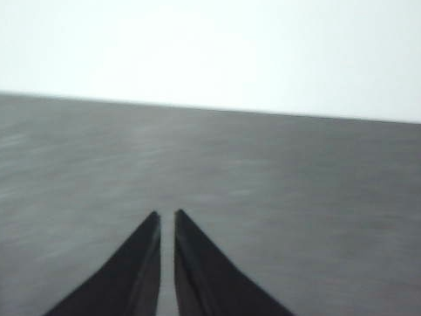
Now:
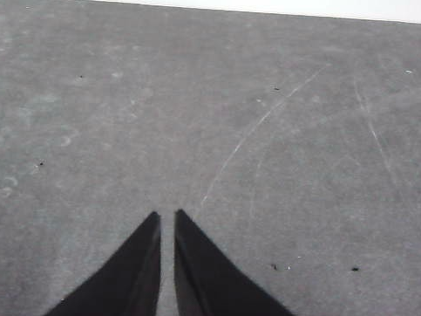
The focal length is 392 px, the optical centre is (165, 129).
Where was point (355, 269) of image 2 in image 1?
out of view
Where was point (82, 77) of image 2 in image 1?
[212, 195]
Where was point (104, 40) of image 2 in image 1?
[230, 155]
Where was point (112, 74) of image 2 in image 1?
[238, 193]
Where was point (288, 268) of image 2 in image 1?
out of view
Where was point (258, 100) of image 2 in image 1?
[383, 232]
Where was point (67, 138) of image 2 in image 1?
hidden
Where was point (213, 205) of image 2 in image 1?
out of view
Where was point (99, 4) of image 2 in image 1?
[226, 114]
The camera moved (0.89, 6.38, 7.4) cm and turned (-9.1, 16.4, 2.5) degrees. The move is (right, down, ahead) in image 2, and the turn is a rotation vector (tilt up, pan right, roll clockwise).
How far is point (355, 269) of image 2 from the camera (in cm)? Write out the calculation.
Same point in image 1: out of view, so can't triangulate
Estimated depth ≈ 25.8 cm
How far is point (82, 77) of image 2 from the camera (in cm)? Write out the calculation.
Same point in image 1: (212, 195)
Lens distortion: small
Without the rotation = (212, 195) rotated by (9.1, -16.4, -2.5) degrees = (100, 132)
Parallax in y = 132 − 77 = 55 px
Pixels from centre = 132 − 129 = 3 px
Depth = (focal length × move down − pixels from centre × move ahead) / parallax = (392 × 6.38 − 3 × 7.4) / 55 = (2500.96 − 22.2) / 55 = 2478.76 / 55 = 45.1 cm
